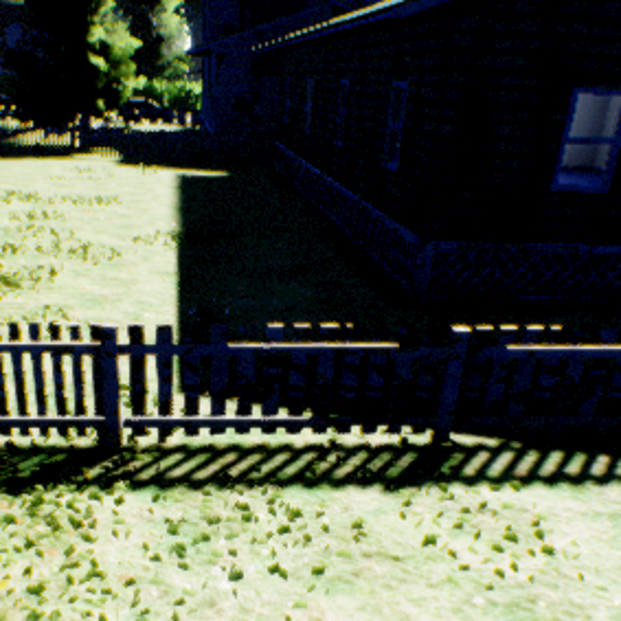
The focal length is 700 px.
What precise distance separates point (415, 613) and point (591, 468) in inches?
130

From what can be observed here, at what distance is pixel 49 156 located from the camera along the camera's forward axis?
32.0 m

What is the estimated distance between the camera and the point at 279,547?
5638 millimetres

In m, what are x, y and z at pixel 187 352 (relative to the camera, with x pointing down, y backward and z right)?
(0.45, -6.98, -1.25)

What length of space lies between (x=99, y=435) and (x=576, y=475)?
4.95 m

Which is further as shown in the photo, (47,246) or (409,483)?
(47,246)

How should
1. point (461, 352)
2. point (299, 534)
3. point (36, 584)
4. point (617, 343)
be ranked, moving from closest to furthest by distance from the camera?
1. point (36, 584)
2. point (299, 534)
3. point (461, 352)
4. point (617, 343)

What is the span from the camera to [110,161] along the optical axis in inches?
1248

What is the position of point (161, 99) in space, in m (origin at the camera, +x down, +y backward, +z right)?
(-19.23, -69.47, -14.45)

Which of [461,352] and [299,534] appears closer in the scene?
[299,534]

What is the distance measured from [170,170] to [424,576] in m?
26.4

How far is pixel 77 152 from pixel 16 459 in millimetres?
27921

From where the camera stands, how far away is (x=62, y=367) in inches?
269

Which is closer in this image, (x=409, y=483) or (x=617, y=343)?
(x=409, y=483)

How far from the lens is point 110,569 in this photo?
5.15m

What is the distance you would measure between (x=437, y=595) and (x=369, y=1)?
43.1 m

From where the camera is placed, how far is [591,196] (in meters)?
13.2

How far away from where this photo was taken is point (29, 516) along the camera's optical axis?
570cm

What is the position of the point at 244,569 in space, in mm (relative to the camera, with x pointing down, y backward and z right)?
(2075, -5311, -528)

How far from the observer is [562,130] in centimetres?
1274

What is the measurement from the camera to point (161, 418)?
7.14 meters

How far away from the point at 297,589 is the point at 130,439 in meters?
2.82

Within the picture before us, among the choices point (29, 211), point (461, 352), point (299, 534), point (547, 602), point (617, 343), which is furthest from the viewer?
point (29, 211)
